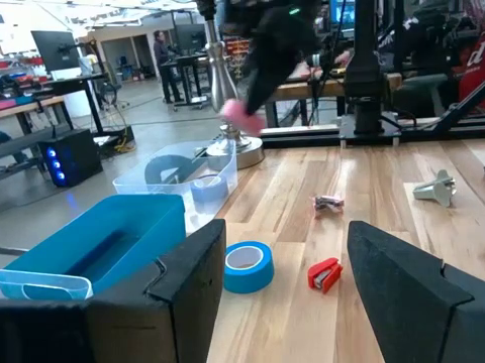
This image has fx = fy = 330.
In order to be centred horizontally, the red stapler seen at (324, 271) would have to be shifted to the left.
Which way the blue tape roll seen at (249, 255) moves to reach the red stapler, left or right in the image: right.
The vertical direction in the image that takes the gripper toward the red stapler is down.
